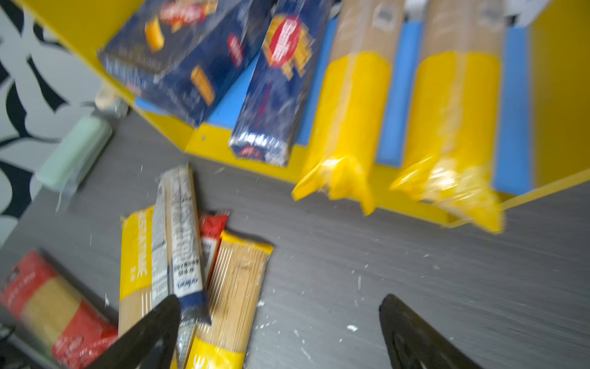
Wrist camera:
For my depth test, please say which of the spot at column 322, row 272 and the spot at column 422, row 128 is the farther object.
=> the spot at column 322, row 272
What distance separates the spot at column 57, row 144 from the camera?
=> approx. 553 mm
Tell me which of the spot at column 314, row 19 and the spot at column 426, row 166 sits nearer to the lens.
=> the spot at column 426, row 166
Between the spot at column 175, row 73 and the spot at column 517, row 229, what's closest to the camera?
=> the spot at column 175, row 73
